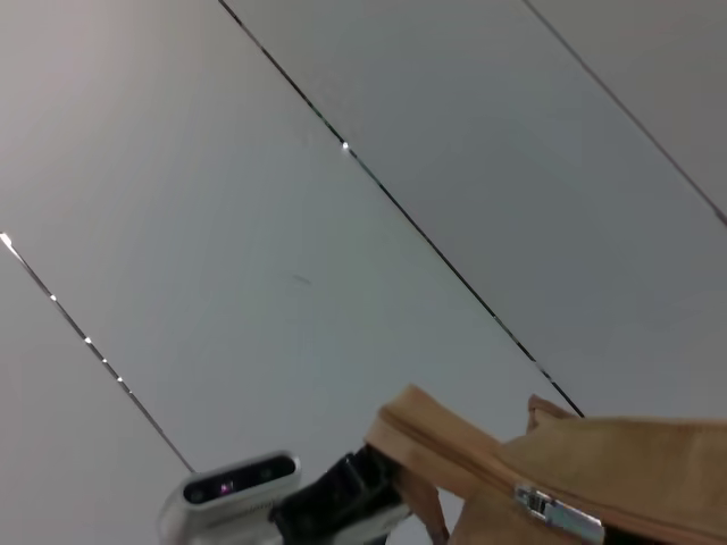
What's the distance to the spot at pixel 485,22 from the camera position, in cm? 81.4 cm
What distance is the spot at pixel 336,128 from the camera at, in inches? 36.4 in
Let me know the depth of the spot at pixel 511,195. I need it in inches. 33.4 in
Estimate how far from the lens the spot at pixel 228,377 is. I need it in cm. 82.9 cm
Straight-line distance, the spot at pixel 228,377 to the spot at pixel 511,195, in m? 0.410 m
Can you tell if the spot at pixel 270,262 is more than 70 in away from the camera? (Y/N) N
